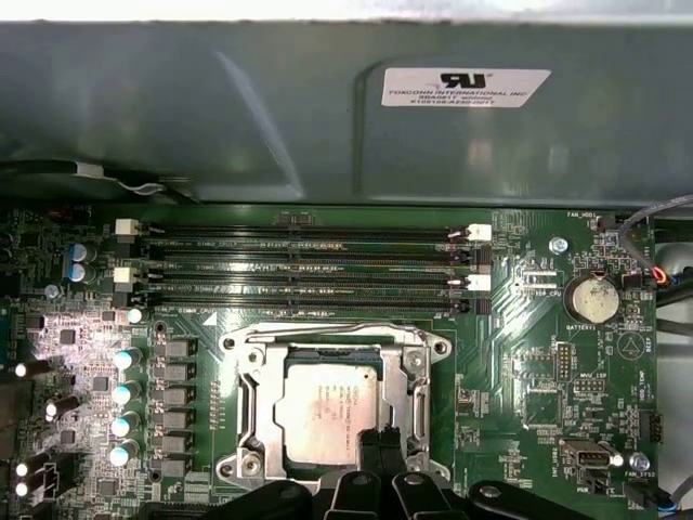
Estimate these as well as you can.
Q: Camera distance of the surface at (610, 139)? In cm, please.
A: 11.1
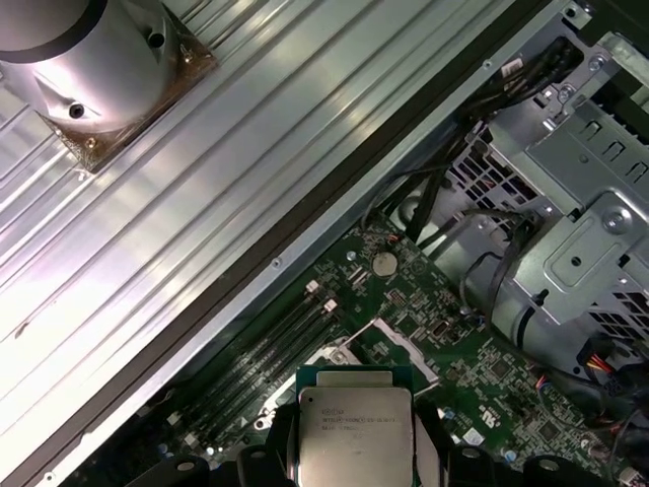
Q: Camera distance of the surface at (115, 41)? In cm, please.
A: 30.6
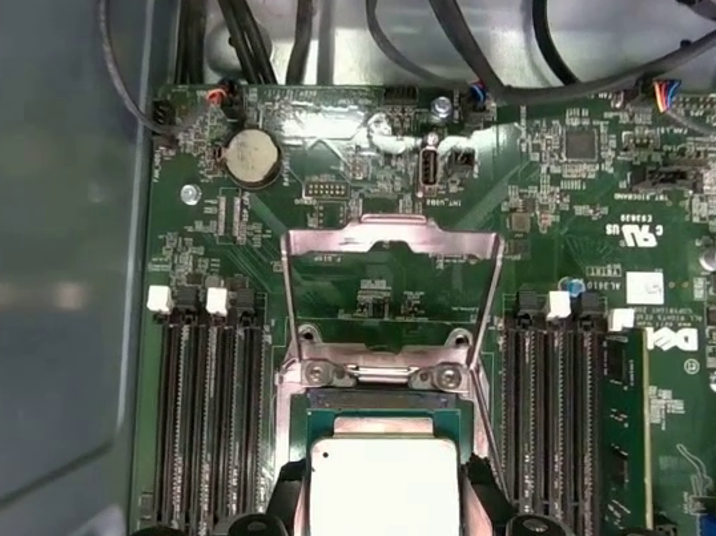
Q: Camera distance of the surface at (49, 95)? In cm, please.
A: 14.1
